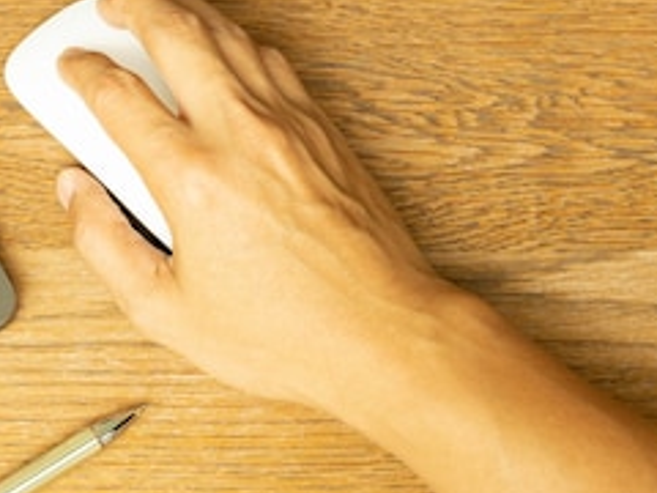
So how far away from us is the white computer mouse located at x=75, y=110 in this picture, in inches? Reply in plain English. Answer: From the viewpoint of this photo, the white computer mouse located at x=75, y=110 is 21.5 inches away.
